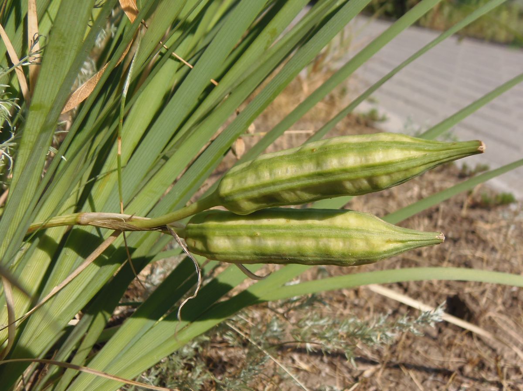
[INFO] sensor-to-plant stem near (127, 218) distance: 189 millimeters
[INFO] sensor-to-green seed pod near (333, 169) distance: 167 millimeters
[INFO] sensor-to-spot at pixel (83, 232) distance: 220 millimeters
[INFO] sensor-to-spot at pixel (207, 240) distance: 181 millimeters
[INFO] sensor-to-spot at pixel (148, 328) distance: 235 millimeters
